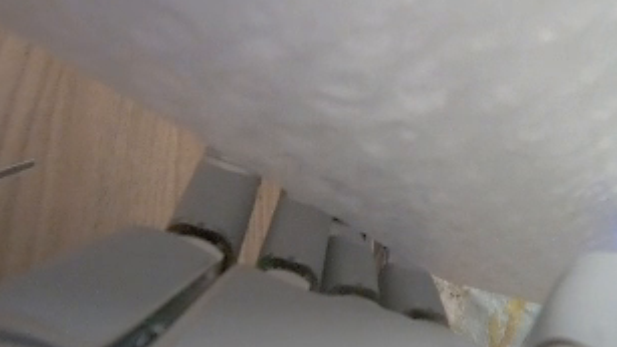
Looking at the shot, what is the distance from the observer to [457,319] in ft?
1.638

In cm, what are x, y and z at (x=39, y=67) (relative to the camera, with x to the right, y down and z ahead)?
(-11.2, -4.2, 22.0)

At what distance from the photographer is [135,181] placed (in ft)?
0.776

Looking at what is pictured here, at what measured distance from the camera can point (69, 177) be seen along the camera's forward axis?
210 millimetres

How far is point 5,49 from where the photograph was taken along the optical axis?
0.692 feet

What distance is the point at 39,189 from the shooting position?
0.649 ft

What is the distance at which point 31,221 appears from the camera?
190mm

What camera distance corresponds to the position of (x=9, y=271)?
0.581ft

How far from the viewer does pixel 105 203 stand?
0.218 meters

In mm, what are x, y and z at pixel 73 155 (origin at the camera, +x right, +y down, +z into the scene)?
(-98, -6, 216)

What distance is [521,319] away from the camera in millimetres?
452
